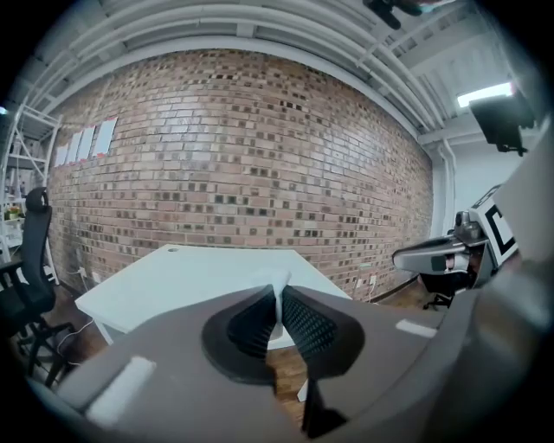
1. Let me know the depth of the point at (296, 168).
approximately 81 centimetres
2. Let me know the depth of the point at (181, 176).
approximately 64 centimetres
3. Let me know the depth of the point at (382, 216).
approximately 108 centimetres
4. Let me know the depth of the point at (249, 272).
approximately 49 centimetres
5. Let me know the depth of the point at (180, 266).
approximately 45 centimetres
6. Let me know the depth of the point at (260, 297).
approximately 8 centimetres
